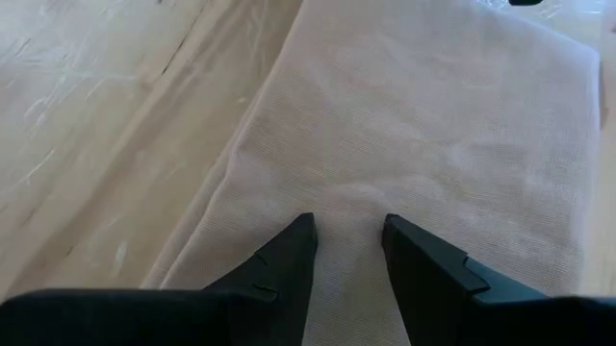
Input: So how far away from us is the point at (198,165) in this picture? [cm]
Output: It's about 11.4 cm away.
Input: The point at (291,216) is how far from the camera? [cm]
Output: Close to 12.0 cm.
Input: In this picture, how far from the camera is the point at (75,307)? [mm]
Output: The camera is 36 mm from the point at (75,307).
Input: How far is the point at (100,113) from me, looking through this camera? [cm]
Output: The camera is 11.8 cm from the point at (100,113).
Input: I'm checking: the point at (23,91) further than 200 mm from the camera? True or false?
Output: False
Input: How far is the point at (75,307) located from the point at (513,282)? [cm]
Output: I get 7.2 cm.
